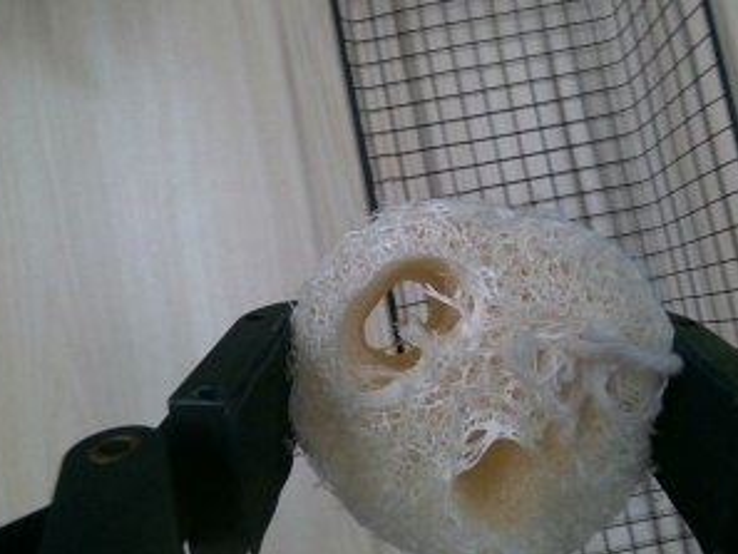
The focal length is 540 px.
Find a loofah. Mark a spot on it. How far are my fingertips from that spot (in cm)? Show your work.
Where the fingertips would meet: pixel (451, 329), depth: about 11.2 cm
Loofah: pixel (473, 431), depth: about 7.1 cm
Ahead = object depth - fingertip depth = 7.1 - 11.2 = -4.1 cm
Right of the fingertips: about 0.0 cm
Down from the fingertips: about 1.1 cm
Total distance = sqrt(ahead^2 + right^2 + down^2) = sqrt((-4.1)^2 + 0.0^2 + 1.1^2) = 4.2 cm
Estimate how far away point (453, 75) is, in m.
0.289
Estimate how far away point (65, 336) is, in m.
0.275
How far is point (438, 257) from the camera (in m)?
0.070
